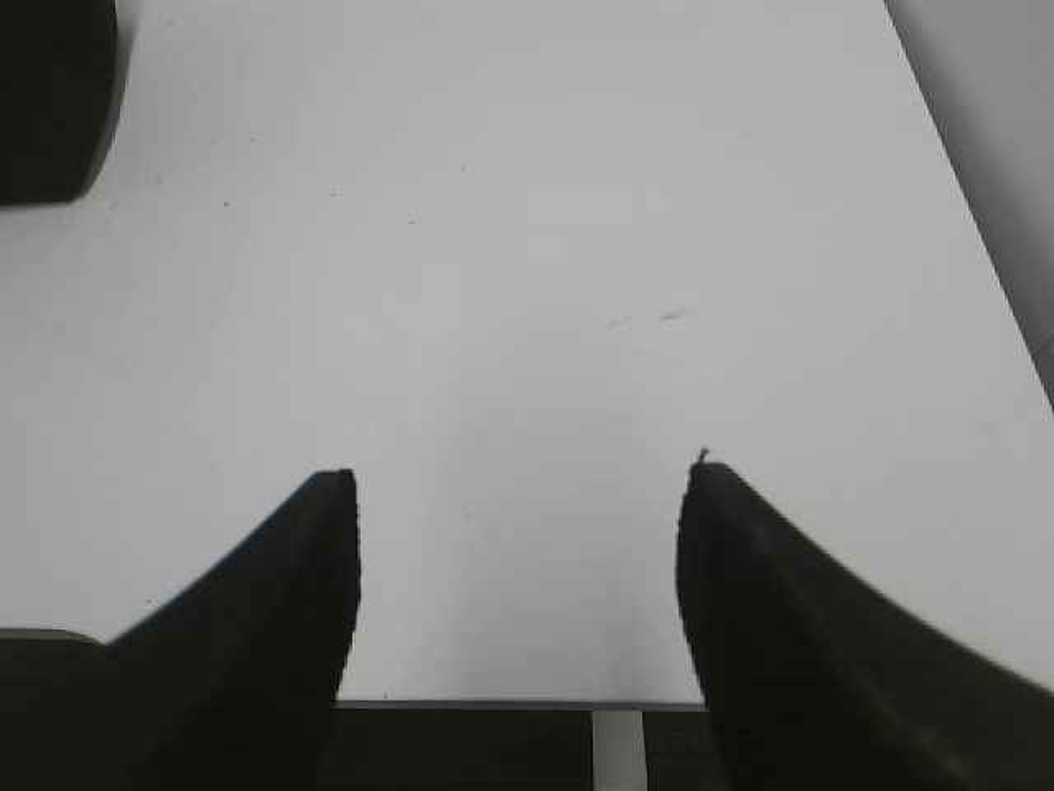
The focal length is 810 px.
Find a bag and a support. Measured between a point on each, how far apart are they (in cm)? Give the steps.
Bag: at (50, 98), depth: about 39.1 cm
Support: at (618, 750), depth: about 31.0 cm
Gap in the image plane: about 38.1 cm
Depth gap = 39.1 - 31.0 = 8.1 cm
Straight-line distance = sqrt(gap in the image plane^2 + depth gap^2) = sqrt(38.1^2 + 8.1^2) = 39.0 cm
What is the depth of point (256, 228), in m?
0.410
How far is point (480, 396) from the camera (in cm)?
36.5
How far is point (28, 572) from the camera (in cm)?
31.5
